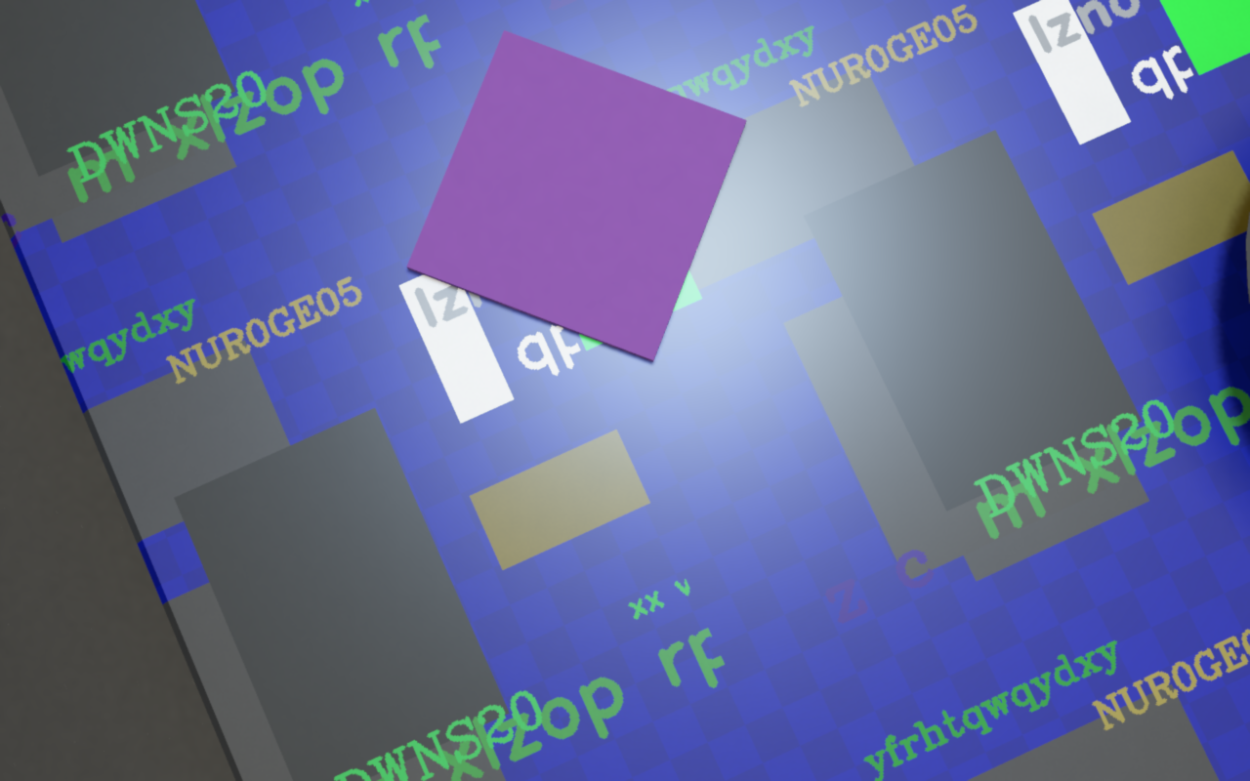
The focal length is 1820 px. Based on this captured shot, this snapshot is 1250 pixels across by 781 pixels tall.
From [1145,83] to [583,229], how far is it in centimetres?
14.5

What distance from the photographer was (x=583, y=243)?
44.5cm

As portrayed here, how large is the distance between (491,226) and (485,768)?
13.0cm

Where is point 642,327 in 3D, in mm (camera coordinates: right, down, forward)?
(4, -15, 442)

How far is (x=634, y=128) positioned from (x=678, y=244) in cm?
3.1

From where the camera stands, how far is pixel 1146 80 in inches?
17.87

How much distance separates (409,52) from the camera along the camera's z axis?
1.493 feet

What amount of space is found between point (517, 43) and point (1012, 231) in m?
0.131

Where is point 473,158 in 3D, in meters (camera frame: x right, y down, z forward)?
(-0.037, -0.057, 0.448)

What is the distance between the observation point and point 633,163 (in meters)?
0.448

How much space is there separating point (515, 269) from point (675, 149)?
1.95 inches

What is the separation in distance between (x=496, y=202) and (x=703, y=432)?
0.076 meters

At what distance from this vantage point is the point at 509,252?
0.445 m

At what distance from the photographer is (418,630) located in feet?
1.423

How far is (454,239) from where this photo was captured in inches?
17.53

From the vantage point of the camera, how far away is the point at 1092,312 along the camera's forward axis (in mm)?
445

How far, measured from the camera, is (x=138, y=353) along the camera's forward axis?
444 millimetres

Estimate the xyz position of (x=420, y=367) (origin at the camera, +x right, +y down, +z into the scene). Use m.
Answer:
(-0.050, -0.006, 0.443)
